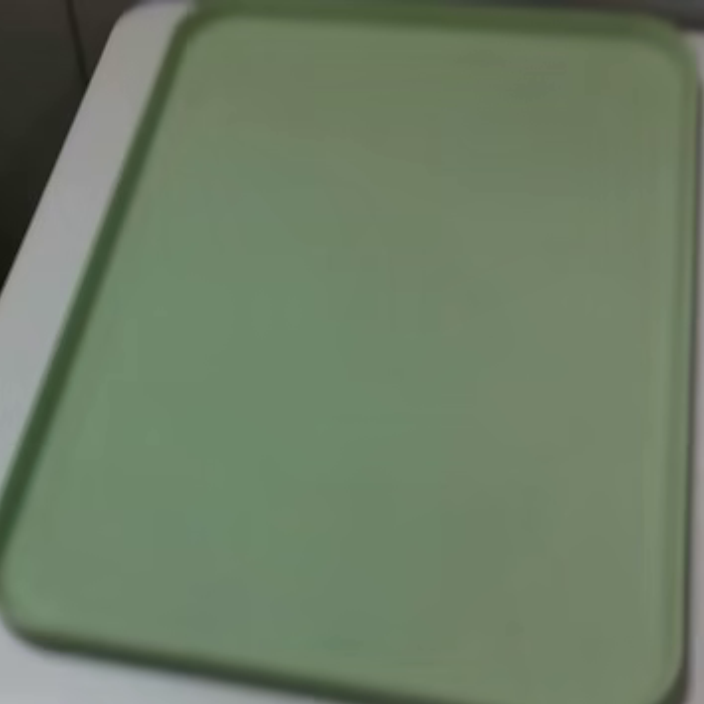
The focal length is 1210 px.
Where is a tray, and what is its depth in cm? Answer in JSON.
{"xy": [356, 438], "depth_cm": 43.6}
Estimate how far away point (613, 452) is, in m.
0.42
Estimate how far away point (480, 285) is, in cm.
46.6
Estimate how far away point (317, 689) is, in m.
0.40
